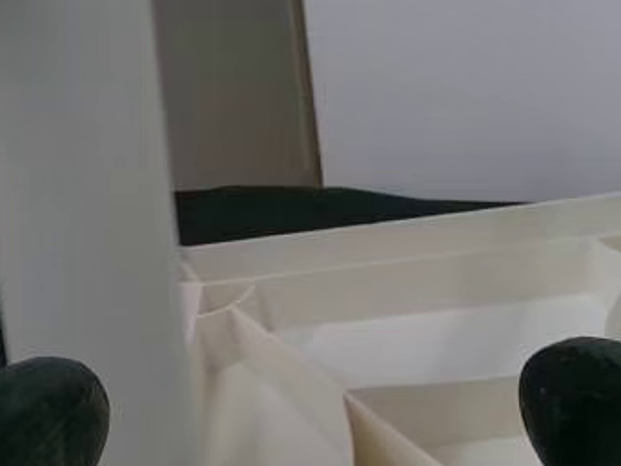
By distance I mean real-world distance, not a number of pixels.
The distance separating the spot at (266, 375) and the spot at (292, 403) is roughly 2.6 cm.
The distance separating the spot at (605, 370) and the spot at (10, 384) is roughly 7.0 cm.
The distance separating the spot at (609, 279) and the spot at (585, 241) is roughly 2.4 cm.
